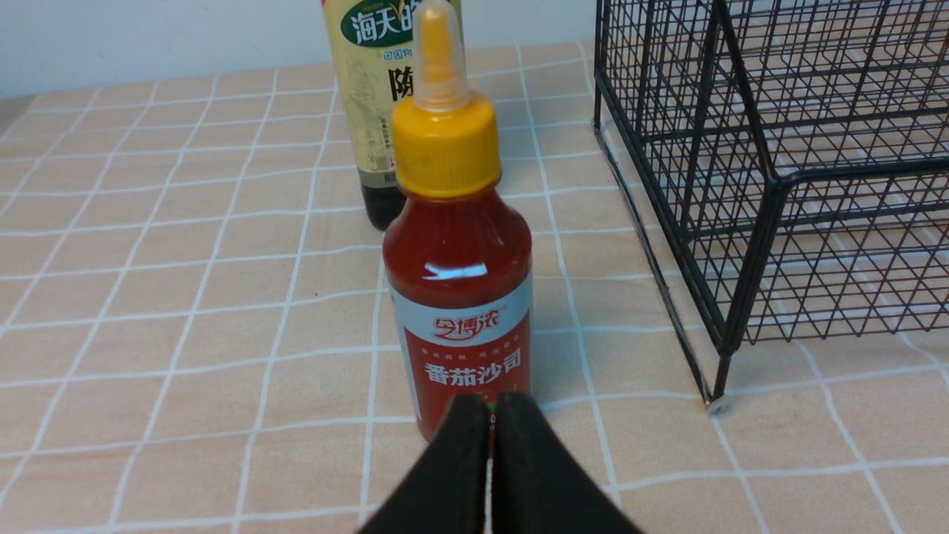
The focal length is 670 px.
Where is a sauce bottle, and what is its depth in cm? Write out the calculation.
Position in the image: (459, 282)
Endpoints: (386, 230), (508, 205)
Apparent size = √((508 − 386)² + (230 − 205)²) = 125 px
True size ≈ 3.9 cm
Distance from the camera = focal length × true size ÷ apparent size = 670 × 3.9 ÷ 125 = 20.9 cm
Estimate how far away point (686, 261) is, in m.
0.31
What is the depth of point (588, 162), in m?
0.43
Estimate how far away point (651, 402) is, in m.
0.29
